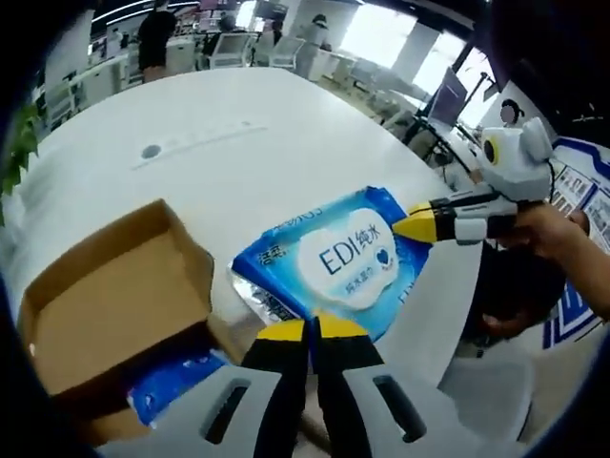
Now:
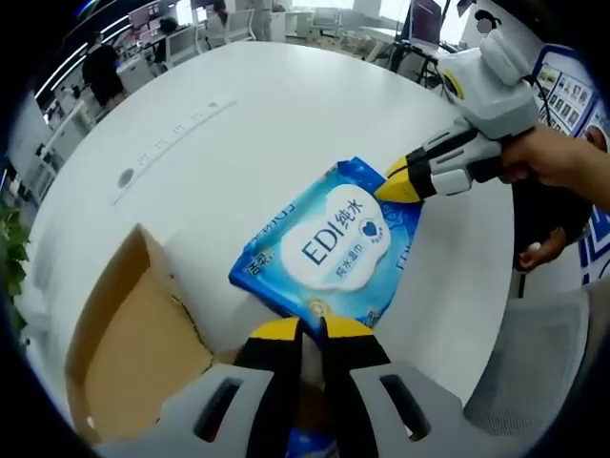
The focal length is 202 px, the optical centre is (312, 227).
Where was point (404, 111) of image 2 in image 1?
[402, 181]
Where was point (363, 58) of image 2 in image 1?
[383, 121]
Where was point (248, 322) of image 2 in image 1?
[228, 310]
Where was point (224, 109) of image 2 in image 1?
[255, 130]
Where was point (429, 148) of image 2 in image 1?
moved
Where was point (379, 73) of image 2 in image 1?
[392, 141]
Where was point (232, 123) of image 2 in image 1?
[258, 146]
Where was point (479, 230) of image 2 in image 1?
[440, 293]
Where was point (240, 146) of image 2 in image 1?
[261, 169]
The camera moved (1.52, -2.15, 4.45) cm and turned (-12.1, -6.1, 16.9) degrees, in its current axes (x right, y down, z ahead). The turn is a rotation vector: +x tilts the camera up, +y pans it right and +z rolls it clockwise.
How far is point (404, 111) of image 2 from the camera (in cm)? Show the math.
Same point in image 1: (402, 181)
Lens distortion: too large to triangulate
Estimated depth ≈ 33.1 cm
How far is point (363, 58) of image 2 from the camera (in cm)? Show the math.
Same point in image 1: (383, 121)
Lens distortion: too large to triangulate
Estimated depth ≈ 165.1 cm
